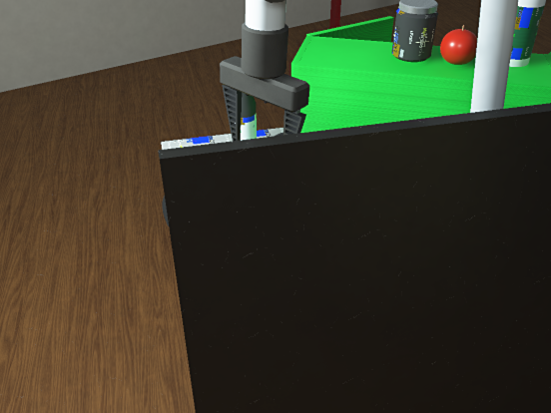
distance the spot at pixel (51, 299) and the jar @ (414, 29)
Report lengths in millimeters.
1697
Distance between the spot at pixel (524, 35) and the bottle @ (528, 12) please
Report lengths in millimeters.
44
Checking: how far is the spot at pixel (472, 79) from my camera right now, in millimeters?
1040
